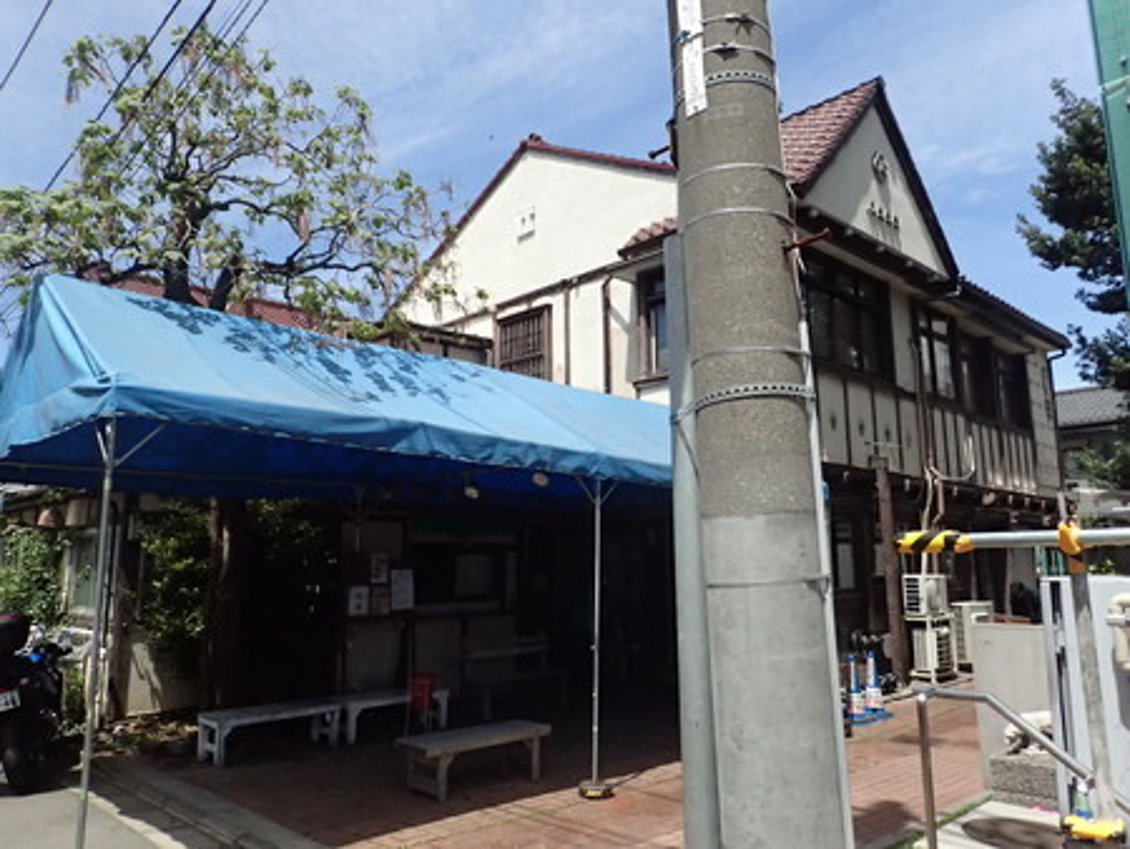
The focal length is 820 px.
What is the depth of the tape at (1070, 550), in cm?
360.0
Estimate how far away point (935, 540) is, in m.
3.983
